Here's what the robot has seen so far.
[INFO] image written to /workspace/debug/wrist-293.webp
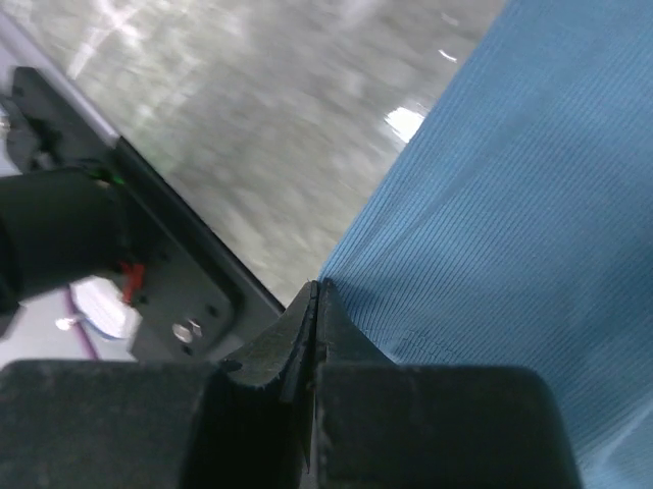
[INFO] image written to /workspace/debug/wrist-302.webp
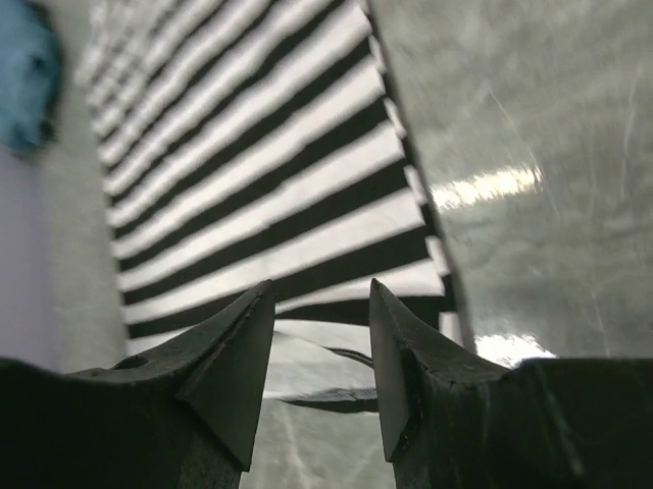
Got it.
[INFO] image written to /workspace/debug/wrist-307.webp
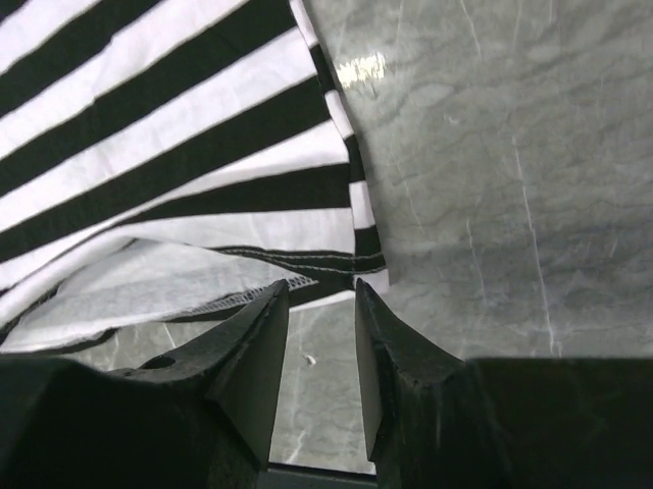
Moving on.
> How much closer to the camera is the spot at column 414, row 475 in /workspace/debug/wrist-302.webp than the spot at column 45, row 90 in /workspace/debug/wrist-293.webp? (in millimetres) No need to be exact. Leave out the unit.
157
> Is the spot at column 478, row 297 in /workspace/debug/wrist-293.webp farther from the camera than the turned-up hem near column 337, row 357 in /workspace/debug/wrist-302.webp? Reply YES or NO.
NO.
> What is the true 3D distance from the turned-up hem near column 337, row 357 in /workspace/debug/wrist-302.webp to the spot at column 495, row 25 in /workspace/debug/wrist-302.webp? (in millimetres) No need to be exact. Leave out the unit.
199
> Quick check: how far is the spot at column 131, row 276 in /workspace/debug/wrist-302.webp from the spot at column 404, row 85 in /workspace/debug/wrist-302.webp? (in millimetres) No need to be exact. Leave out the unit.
382
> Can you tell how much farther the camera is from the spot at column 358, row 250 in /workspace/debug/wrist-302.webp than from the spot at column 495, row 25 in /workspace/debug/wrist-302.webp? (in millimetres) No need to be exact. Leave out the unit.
56
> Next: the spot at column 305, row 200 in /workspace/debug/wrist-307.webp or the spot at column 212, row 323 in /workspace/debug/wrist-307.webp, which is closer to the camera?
spot at column 305, row 200 in /workspace/debug/wrist-307.webp
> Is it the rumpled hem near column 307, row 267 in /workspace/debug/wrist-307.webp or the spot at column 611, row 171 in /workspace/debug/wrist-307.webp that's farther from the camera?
rumpled hem near column 307, row 267 in /workspace/debug/wrist-307.webp
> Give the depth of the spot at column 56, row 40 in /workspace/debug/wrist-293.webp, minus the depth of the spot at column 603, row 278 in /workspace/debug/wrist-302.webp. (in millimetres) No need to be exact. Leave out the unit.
67
